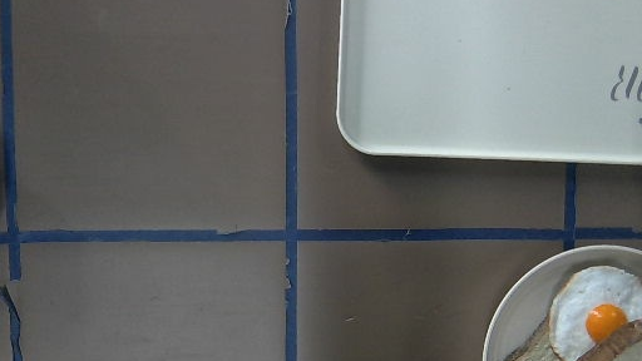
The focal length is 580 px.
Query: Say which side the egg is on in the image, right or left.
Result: right
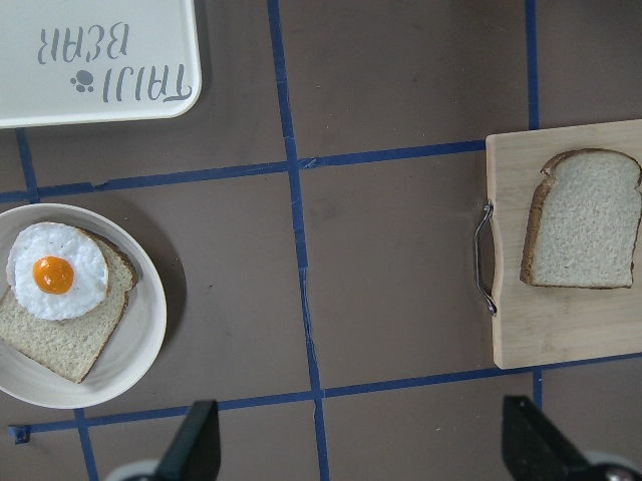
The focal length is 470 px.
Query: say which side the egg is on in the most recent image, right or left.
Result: left
